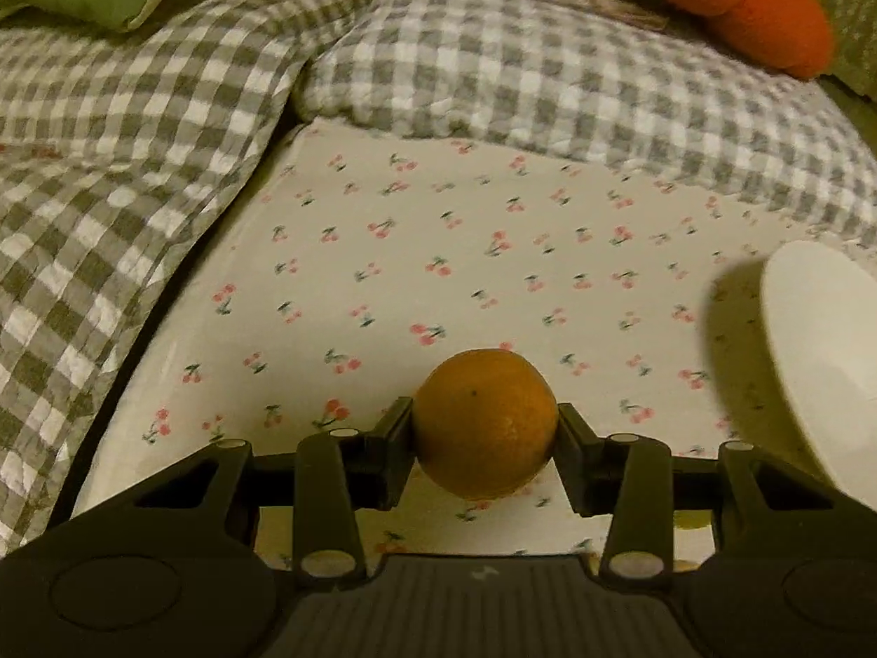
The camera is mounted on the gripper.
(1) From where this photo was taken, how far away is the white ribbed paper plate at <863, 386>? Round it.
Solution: 29 centimetres
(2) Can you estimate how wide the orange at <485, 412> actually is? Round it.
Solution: 4 centimetres
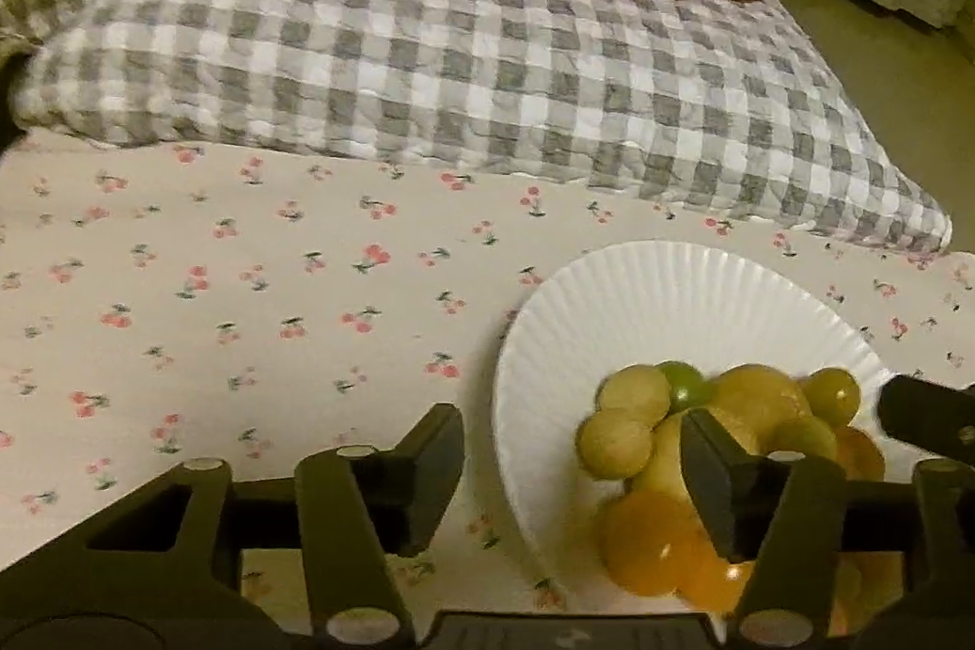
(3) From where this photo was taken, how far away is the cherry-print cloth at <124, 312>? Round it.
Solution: 26 centimetres
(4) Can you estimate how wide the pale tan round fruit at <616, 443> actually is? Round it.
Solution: 3 centimetres
